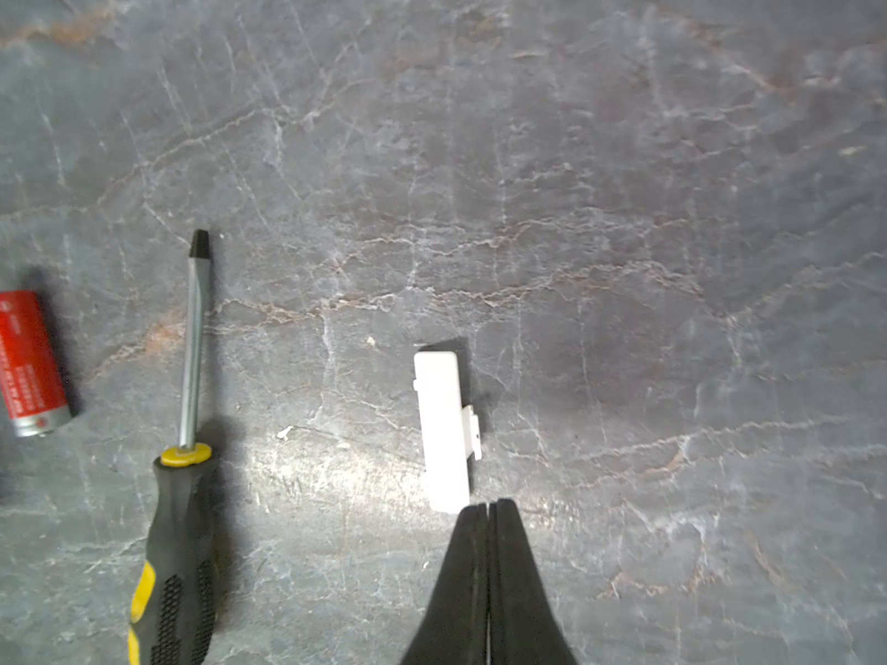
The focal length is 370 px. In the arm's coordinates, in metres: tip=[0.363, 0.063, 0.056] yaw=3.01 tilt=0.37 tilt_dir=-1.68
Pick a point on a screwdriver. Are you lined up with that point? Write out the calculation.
Screwdriver: at (172, 608)
Spot straight below the gripper: (491, 454)
Error right in the image ~ -0.109 m
Error up in the image ~ -0.044 m
Image right, in the arm's axes = (cos(yaw), sin(yaw)) = (cos(3.01), sin(3.01)) = (-0.991, 0.131)
Image up, in the arm's axes = (-sin(yaw), cos(yaw)) = (-0.131, -0.991)
Move = error right * image right + error up * image up = -0.109 * (-0.991, 0.131) + (-0.044) * (-0.131, -0.991) = (0.114, 0.029) m
Goal = tip + move = (0.363, 0.063) + (0.114, 0.029) = (0.477, 0.092) m
Distance to move = sqrt(0.114**2 + 0.029**2) = 0.118 m
Lined up (within 0.02 m)? 0.118 >= 0.02, so no
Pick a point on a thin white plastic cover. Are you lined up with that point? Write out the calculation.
Thin white plastic cover: at (449, 423)
Spot straight below the gripper: (491, 454)
Error right in the image ~ -0.016 m
Error up in the image ~ 0.013 m
Image right, in the arm's axes = (cos(yaw), sin(yaw)) = (cos(3.01), sin(3.01)) = (-0.991, 0.131)
Image up, in the arm's axes = (-sin(yaw), cos(yaw)) = (-0.131, -0.991)
Move = error right * image right + error up * image up = -0.016 * (-0.991, 0.131) + 0.013 * (-0.131, -0.991) = (0.014, -0.015) m
Goal = tip + move = (0.363, 0.063) + (0.014, -0.015) = (0.377, 0.048) m
Distance to move = sqrt(0.014**2 + (-0.015)**2) = 0.021 m
Lined up (within 0.02 m)? 0.021 >= 0.02, so no
